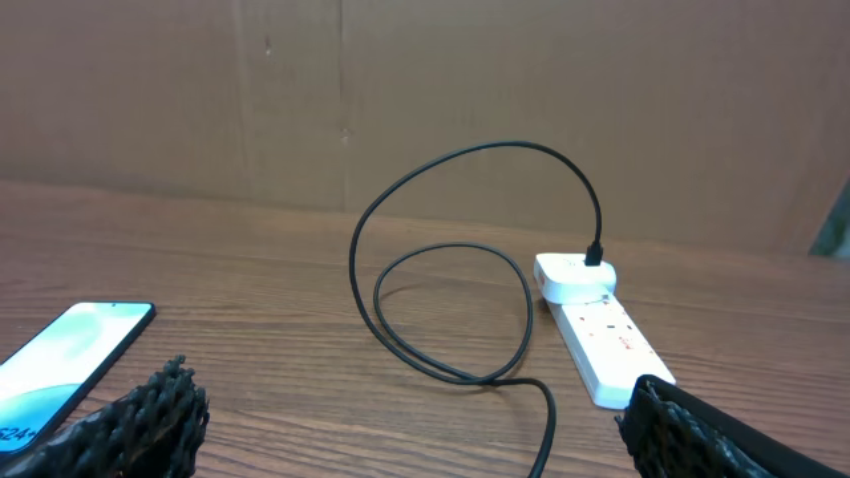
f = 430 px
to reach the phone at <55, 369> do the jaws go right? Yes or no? no
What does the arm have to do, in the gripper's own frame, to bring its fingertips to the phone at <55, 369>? 0.278 metres to the left, 0.154 metres down, 0.178 metres forward
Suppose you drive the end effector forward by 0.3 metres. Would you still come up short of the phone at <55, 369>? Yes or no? no
